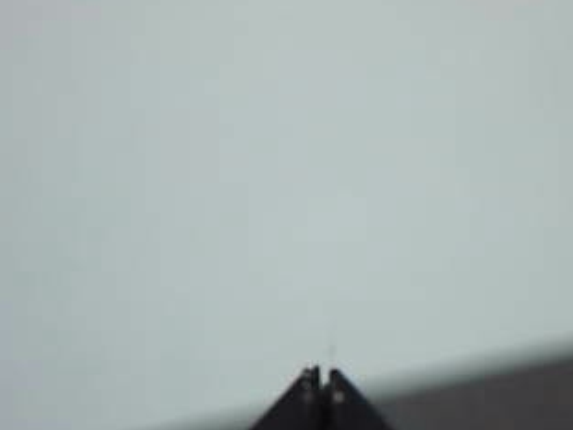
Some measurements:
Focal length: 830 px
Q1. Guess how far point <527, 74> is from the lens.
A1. Its depth is about 0.782 m.

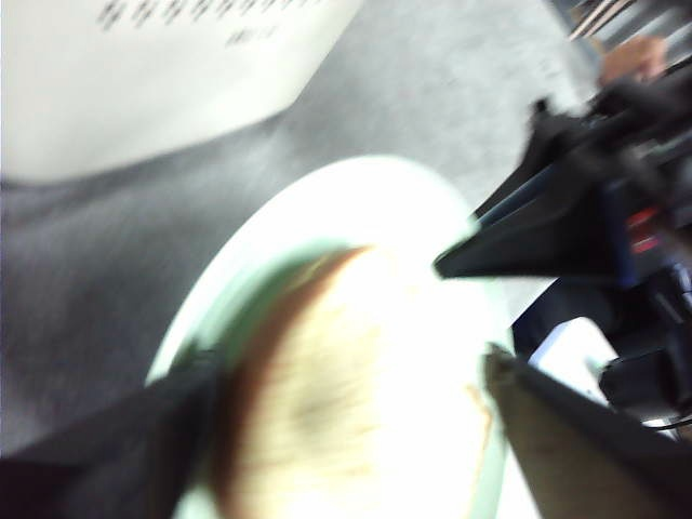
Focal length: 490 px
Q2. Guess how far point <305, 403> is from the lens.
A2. Its depth is about 0.120 m.

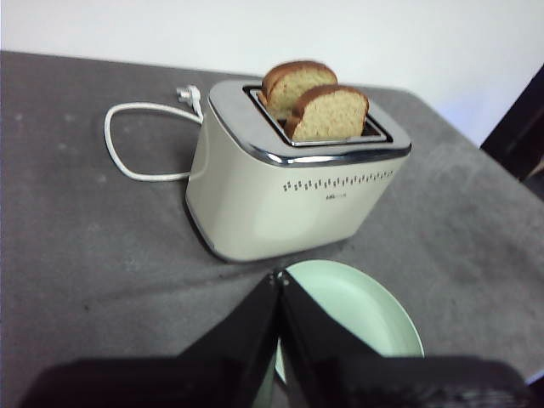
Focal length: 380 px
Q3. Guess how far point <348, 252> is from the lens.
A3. Its depth is about 0.577 m.

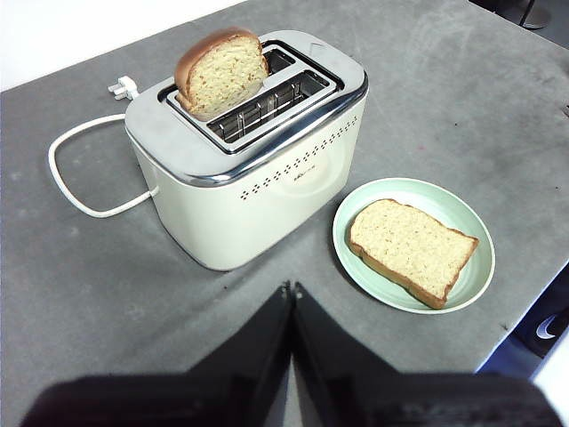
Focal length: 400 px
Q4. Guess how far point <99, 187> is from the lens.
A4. Its depth is about 0.575 m.

